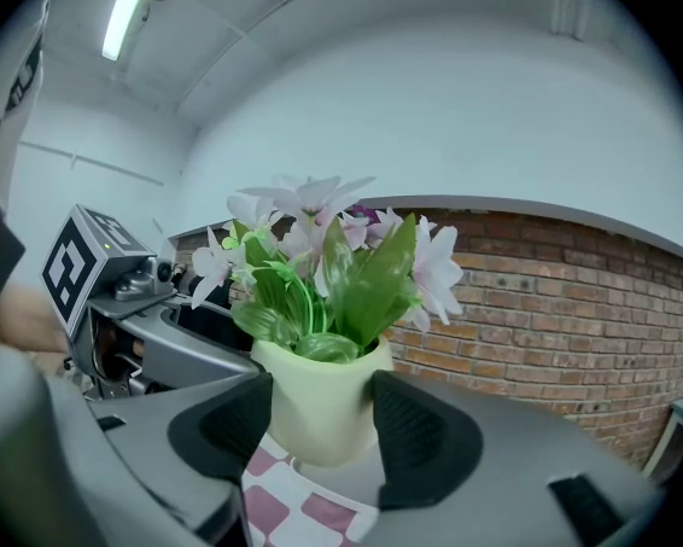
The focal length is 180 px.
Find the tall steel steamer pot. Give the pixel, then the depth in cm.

can't see any tall steel steamer pot

Find a pale green plastic pot. Give the pixel, then the depth in cm.

(320, 394), 8 centimetres

